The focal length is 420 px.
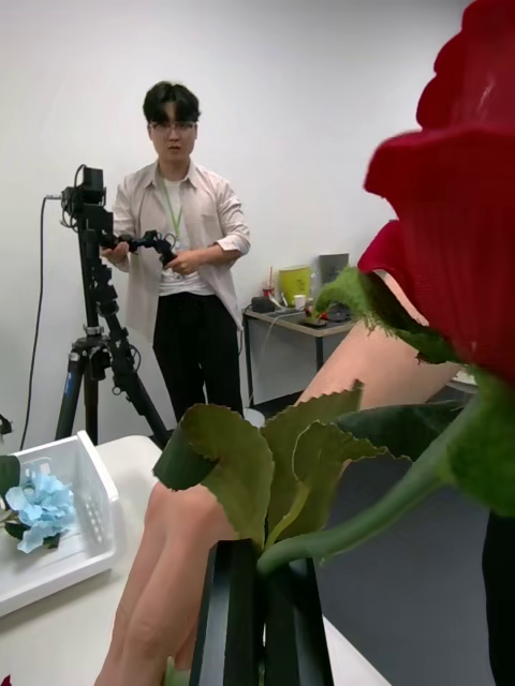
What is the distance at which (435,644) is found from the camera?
1.22 m

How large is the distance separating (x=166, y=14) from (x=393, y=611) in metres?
2.70

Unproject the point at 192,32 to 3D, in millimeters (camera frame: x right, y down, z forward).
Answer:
(-300, -1573, 2099)

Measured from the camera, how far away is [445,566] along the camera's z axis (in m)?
1.48

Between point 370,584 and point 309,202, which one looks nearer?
point 370,584

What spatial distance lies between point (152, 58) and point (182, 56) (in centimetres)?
15.8

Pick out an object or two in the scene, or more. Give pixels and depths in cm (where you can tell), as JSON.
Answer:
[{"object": "small desk", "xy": [295, 323], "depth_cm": 215.7}, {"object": "tripod", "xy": [97, 323]}]

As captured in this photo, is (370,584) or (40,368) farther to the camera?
(40,368)

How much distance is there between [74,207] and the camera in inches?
38.36

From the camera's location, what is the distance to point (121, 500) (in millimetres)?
791

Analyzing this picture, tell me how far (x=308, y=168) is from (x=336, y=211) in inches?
13.15

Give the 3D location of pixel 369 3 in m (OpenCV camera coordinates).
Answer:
(0.714, -2.077, 2.536)

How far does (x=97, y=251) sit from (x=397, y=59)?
2.69 metres

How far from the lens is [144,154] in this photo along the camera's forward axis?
2.11 metres

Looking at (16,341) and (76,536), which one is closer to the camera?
(76,536)

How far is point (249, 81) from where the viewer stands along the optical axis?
7.483 ft

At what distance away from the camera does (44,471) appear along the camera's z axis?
2.552 feet

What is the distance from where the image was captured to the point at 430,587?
140.2 cm
